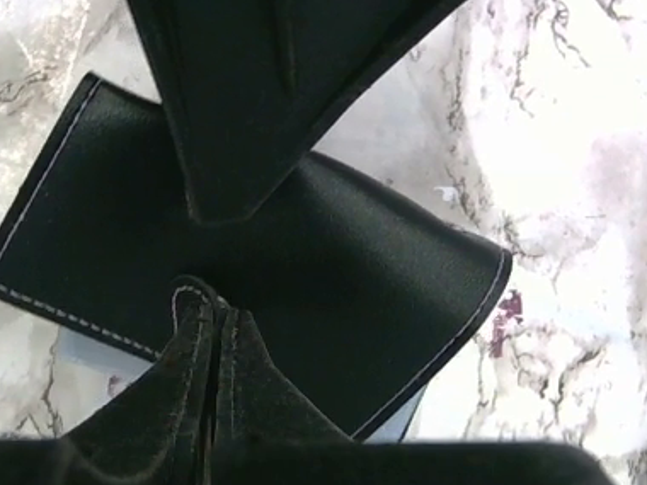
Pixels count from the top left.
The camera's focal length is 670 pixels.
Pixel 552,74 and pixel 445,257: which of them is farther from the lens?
Pixel 552,74 is farther.
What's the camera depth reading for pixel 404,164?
Approximately 24.3 cm.
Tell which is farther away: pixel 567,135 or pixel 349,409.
Pixel 567,135 is further.
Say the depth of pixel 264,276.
15.2 cm from the camera.
